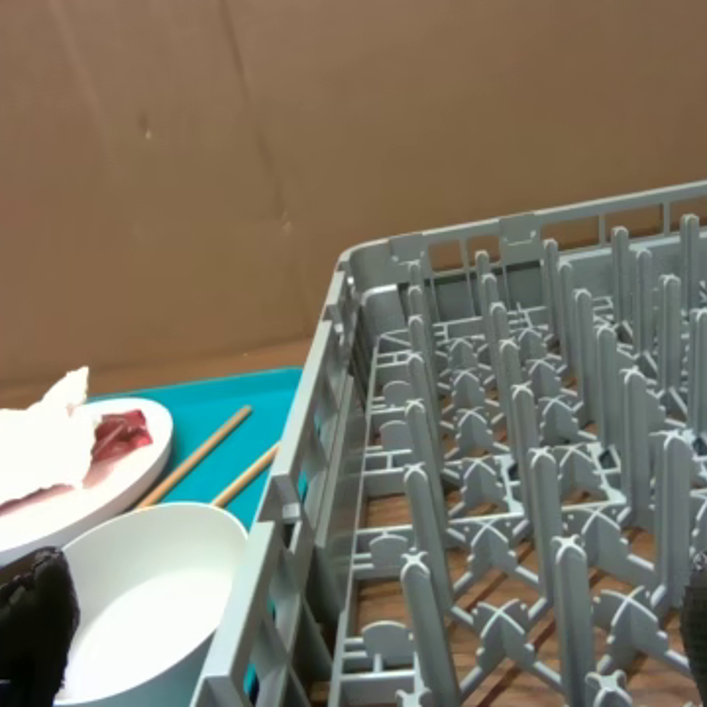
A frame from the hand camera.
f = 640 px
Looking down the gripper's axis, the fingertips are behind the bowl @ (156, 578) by 19.7 centimetres.
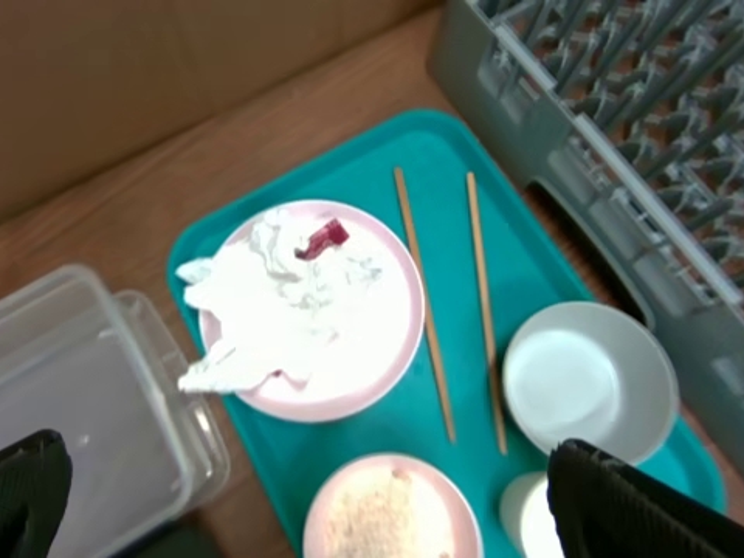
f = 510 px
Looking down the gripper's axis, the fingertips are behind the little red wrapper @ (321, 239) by 31.6 centimetres.
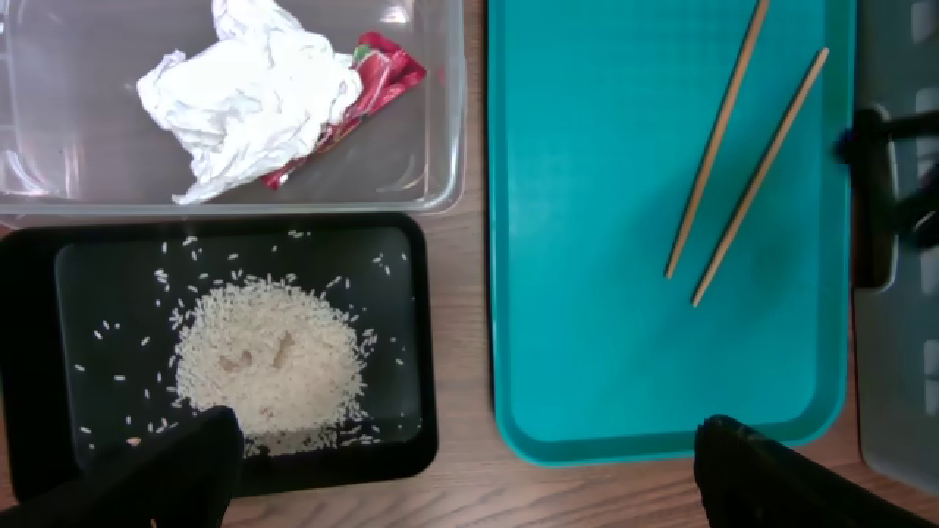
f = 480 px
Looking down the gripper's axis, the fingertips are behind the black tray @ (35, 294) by 20.6 centimetres.
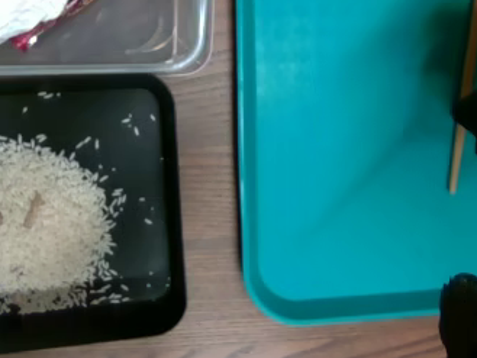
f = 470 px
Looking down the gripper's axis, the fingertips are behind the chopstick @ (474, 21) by 31.8 centimetres.
